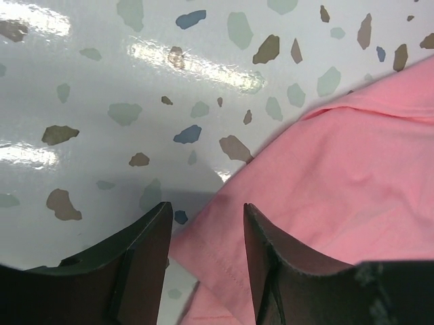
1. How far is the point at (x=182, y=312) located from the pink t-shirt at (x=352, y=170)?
~15 cm
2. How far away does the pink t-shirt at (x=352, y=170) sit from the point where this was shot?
~19 cm
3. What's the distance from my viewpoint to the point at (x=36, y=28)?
~11 cm
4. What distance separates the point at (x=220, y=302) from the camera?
~18 cm
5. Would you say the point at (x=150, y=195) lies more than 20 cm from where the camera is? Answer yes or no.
no
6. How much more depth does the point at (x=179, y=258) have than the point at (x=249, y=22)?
~2 cm
